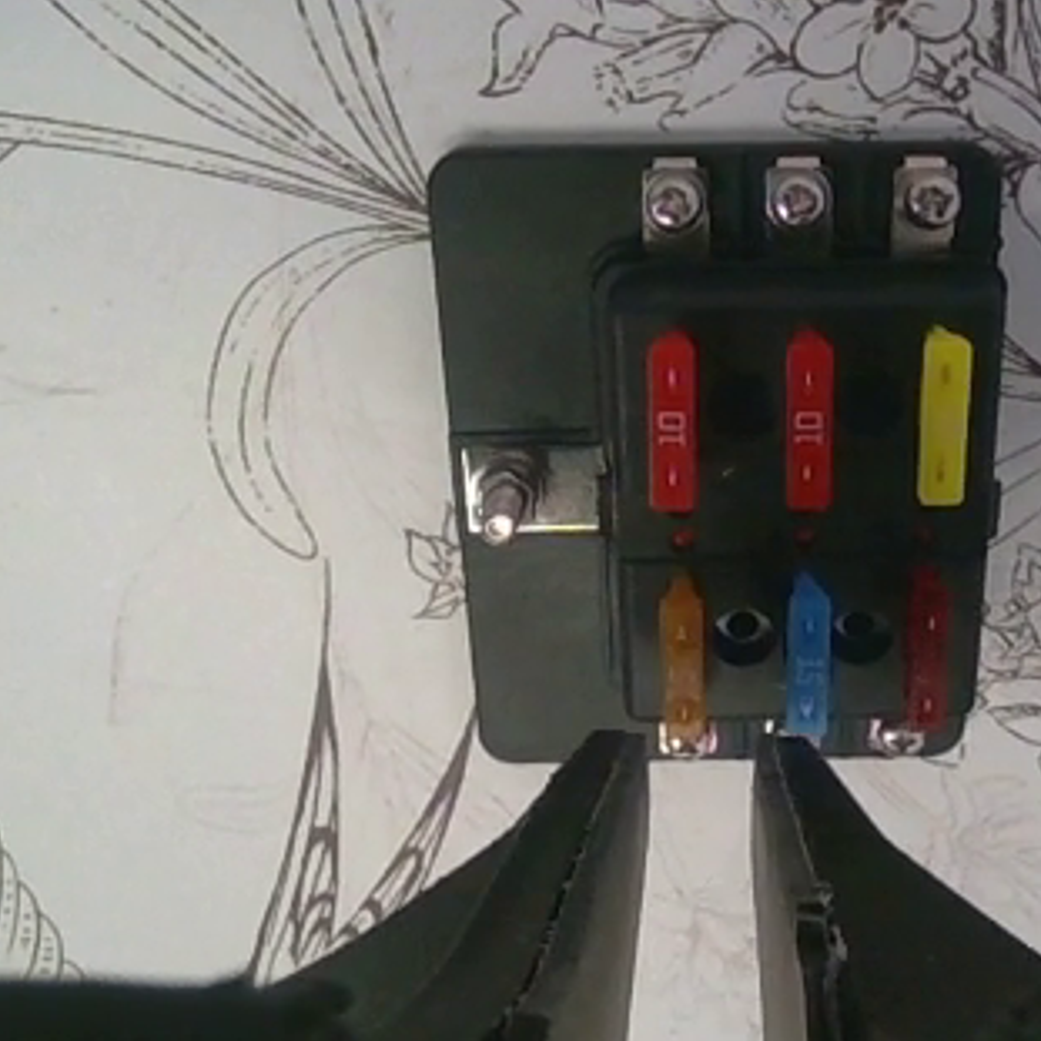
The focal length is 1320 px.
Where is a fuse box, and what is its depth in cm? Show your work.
Position in the image: (724, 356)
Opposite edges: (716, 149), (723, 755)
Span in pixels = √((723 - 716)² + (755 - 149)²) = 606 px
Physical span ≈ 7.7 cm
Distance = focal length · physical span / span in pixels = 1320 · 7.7 / 606 = 16.8 cm
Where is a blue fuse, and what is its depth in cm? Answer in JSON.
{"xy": [808, 607], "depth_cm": 16.1}
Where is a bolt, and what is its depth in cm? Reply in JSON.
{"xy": [674, 199], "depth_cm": 15.7}
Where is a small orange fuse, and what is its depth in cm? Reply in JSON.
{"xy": [681, 607], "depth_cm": 16.3}
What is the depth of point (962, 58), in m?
0.159
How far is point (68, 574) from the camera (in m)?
0.184
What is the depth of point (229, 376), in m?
0.173
